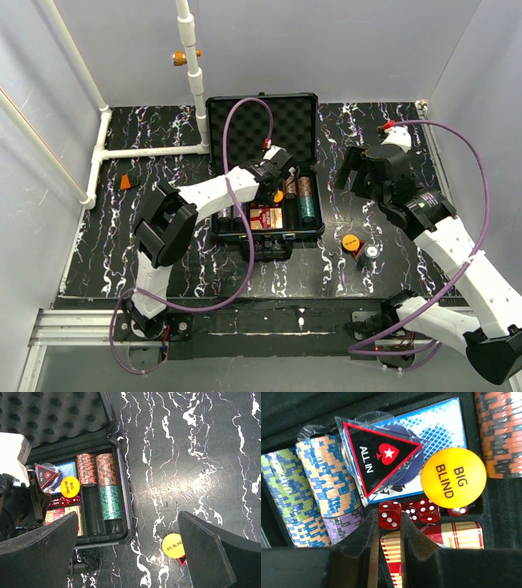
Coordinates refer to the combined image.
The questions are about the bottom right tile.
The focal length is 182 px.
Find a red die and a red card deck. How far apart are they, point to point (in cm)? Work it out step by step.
Red die: pixel (390, 512), depth ≈ 13.8 cm
Red card deck: pixel (461, 534), depth ≈ 15.2 cm
Offset across the image ≈ 6.3 cm
Depth offset = 15.2 − 13.8 = 1.4 cm
Straight-line distance = √(offset across the image² + depth offset²) = √(6.3² + 1.4²) = 6.5 cm
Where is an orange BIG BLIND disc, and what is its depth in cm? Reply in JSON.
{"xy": [453, 478], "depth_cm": 13.9}
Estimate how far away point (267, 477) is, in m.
0.160
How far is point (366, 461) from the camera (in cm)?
13.4
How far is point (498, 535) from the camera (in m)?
0.164
